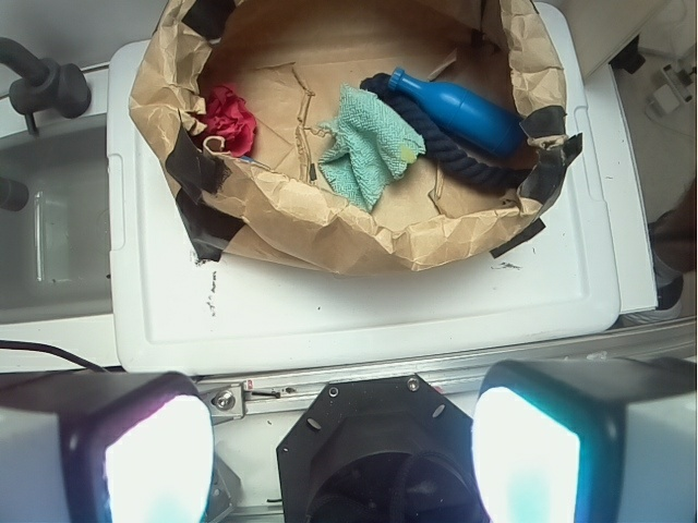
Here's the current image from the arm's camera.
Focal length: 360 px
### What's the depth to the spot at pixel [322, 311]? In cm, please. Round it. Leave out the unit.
29

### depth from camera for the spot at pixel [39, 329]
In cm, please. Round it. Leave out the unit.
31

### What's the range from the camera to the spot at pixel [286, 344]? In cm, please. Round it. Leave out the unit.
29

